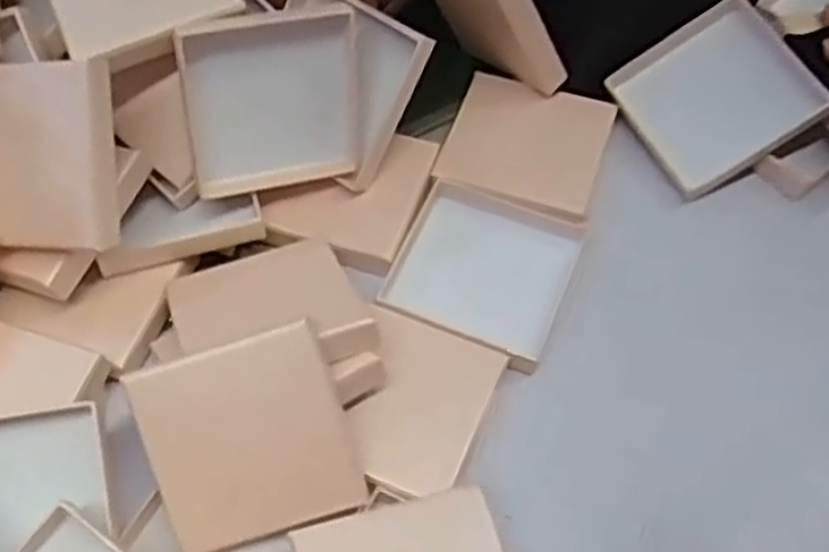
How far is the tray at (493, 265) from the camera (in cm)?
40.4
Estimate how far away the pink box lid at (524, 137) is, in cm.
44.2
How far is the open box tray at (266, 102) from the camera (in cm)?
39.2
